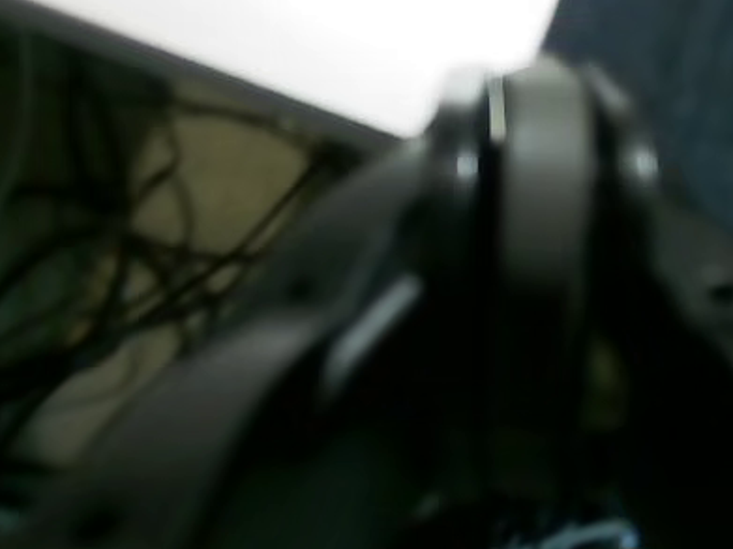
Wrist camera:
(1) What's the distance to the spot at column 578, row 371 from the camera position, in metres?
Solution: 0.100 metres
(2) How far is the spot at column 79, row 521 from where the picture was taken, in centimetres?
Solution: 6.6 centimetres
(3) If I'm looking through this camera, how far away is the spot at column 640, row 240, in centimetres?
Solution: 9.0 centimetres
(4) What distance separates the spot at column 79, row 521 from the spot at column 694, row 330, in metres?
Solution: 0.046 metres
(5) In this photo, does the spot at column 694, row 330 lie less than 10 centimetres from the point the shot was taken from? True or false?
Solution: true
